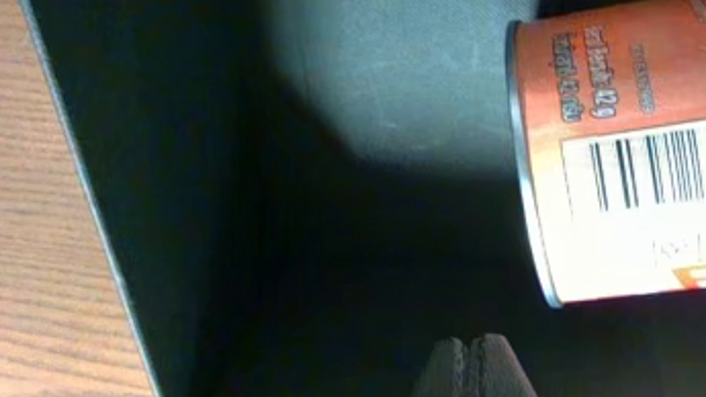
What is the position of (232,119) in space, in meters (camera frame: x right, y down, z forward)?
(-0.033, -0.023, 0.195)

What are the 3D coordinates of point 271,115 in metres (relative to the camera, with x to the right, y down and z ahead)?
(-0.024, -0.026, 0.210)

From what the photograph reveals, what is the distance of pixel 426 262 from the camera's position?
0.220 m

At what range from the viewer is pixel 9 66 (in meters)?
0.230

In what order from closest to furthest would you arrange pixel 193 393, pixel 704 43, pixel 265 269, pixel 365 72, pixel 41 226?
pixel 704 43 → pixel 193 393 → pixel 365 72 → pixel 265 269 → pixel 41 226

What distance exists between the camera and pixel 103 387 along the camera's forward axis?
0.981 feet

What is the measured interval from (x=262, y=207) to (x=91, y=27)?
9.2 cm

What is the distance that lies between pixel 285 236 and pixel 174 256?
0.065 metres

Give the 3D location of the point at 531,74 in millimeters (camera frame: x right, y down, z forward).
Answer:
(34, -24, 122)

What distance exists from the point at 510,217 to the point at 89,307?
16.9cm

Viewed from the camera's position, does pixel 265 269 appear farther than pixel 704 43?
Yes

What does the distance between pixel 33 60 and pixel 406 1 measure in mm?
124

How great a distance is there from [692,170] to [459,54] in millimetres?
87

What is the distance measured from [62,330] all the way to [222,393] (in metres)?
0.131

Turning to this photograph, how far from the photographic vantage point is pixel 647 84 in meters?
0.114

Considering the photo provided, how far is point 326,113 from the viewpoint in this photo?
205 mm

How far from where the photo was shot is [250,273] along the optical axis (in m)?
0.209

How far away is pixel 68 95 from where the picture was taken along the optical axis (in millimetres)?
131

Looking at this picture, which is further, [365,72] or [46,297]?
[46,297]

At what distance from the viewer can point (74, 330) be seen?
0.936ft

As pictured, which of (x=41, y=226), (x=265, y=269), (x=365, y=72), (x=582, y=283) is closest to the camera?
(x=582, y=283)

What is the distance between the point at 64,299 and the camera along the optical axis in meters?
0.278

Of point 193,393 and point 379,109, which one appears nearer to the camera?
point 193,393
